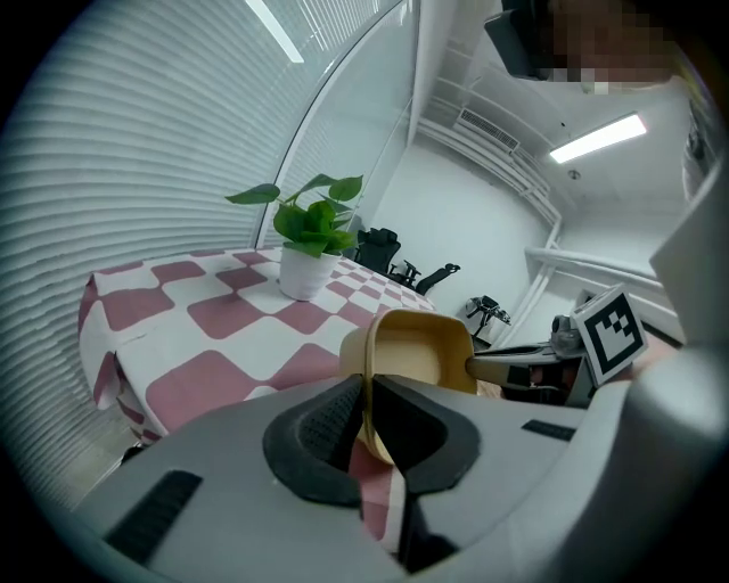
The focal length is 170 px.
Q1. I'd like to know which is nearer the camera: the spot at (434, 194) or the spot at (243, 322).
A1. the spot at (243, 322)

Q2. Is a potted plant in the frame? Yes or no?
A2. yes

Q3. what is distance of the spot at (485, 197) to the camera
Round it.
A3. about 8 ft

